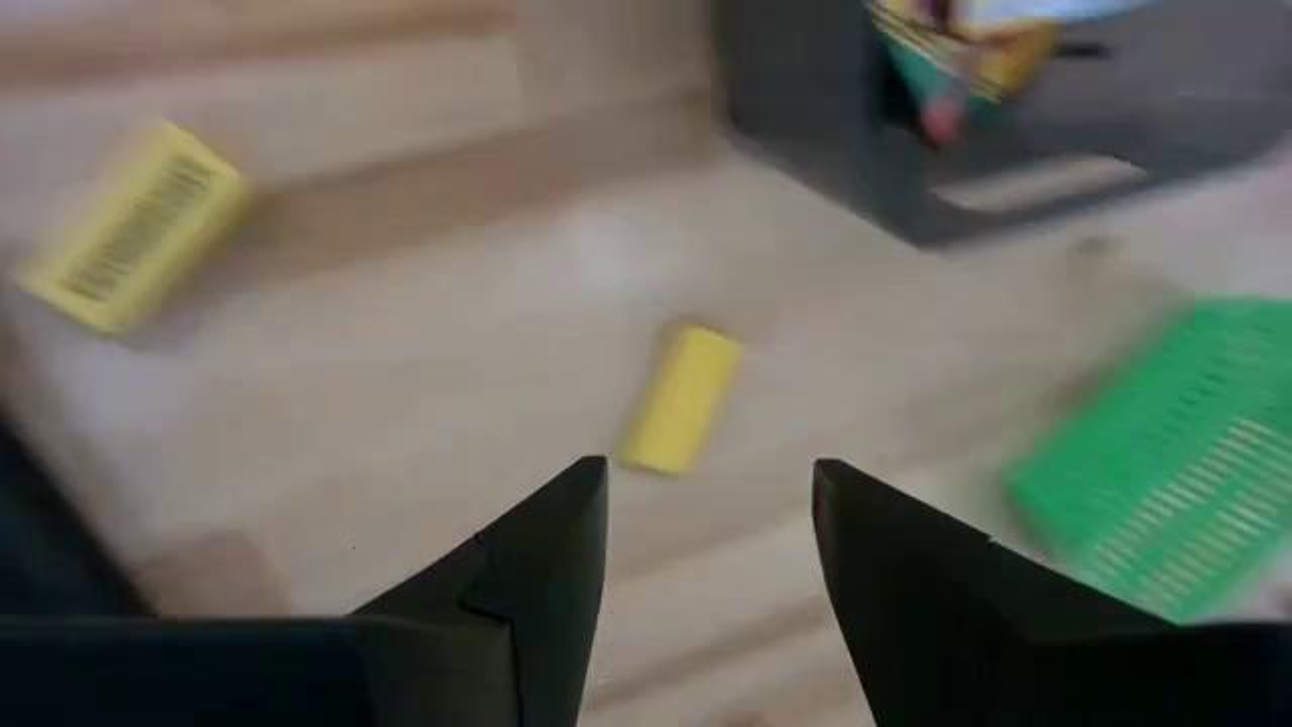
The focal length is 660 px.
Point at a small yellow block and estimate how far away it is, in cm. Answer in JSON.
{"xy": [679, 396], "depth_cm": 22.7}
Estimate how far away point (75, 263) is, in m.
0.157
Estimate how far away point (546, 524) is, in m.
0.080
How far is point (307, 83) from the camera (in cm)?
16.4
